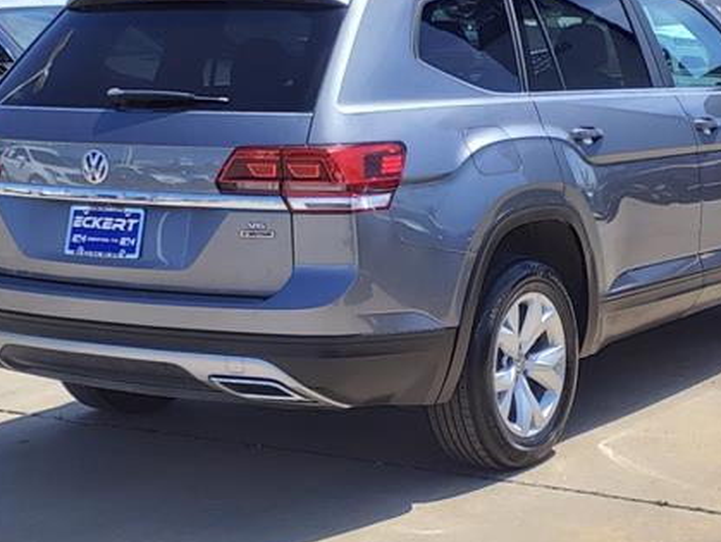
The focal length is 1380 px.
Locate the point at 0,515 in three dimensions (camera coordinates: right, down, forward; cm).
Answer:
(-122, 83, 478)

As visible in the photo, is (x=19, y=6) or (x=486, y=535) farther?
(x=19, y=6)

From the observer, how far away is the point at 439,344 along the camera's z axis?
438 centimetres

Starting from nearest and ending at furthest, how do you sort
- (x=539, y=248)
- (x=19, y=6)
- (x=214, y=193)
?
(x=214, y=193) → (x=539, y=248) → (x=19, y=6)

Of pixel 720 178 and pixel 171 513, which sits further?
pixel 720 178

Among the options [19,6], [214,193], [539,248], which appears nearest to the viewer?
[214,193]

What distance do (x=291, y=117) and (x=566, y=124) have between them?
122cm

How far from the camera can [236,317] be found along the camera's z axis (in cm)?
422

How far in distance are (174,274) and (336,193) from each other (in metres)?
0.59

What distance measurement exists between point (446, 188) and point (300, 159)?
513mm

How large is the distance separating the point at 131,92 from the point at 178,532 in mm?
1439

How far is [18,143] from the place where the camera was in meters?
4.70

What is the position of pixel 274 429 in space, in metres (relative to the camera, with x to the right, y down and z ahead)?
(-0.34, 0.63, 5.59)

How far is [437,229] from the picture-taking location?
171 inches

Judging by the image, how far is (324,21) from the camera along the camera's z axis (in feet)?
14.5

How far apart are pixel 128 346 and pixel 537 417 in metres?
1.49

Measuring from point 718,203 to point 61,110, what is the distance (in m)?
2.79

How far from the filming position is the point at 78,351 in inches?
177

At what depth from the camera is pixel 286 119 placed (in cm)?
422

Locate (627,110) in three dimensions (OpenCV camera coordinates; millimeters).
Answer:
(1032, -619, 5309)

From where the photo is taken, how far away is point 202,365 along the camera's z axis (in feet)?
14.0

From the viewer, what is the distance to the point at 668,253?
552 cm
